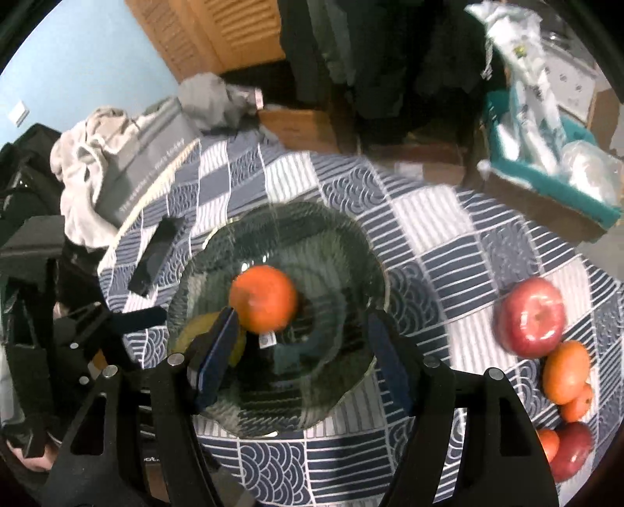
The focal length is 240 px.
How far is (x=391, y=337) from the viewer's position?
0.09 m

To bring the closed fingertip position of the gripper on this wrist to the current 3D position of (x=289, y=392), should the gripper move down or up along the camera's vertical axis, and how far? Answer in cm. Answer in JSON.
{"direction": "down", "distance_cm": 10.0}

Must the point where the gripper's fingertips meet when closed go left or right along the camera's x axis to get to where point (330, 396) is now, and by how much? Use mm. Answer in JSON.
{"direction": "right", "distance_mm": 24}

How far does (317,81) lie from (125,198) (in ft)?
1.73

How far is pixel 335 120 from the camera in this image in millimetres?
683

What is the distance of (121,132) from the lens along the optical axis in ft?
1.47

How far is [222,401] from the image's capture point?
21.3 cm

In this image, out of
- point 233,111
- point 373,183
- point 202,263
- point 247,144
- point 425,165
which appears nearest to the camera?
point 373,183

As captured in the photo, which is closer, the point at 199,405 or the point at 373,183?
the point at 199,405

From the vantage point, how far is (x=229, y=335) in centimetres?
9.8

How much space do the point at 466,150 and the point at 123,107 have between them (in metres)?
1.30

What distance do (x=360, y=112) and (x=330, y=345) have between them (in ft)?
1.50

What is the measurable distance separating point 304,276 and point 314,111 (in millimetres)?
627

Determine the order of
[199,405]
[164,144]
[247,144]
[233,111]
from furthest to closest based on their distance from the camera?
[233,111]
[164,144]
[247,144]
[199,405]

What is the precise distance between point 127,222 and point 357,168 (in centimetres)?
48.0

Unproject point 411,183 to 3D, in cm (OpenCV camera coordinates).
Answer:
(12.6, -7.9, 24.9)

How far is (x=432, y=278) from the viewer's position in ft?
0.66

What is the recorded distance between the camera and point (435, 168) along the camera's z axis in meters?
0.53

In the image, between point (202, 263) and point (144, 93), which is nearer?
point (202, 263)

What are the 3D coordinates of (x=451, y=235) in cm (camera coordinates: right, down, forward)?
(15.2, -1.7, 21.1)

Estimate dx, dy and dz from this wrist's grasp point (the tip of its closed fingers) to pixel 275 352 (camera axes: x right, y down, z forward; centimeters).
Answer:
(-2.8, 6.7, 10.4)

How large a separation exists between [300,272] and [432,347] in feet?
0.54

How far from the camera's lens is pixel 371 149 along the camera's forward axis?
2.235 feet

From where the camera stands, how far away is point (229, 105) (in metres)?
0.65

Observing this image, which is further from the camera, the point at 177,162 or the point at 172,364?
the point at 177,162

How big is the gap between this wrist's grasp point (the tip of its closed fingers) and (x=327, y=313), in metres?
0.11

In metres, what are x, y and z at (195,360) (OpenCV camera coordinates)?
(-0.038, 0.039, 0.074)
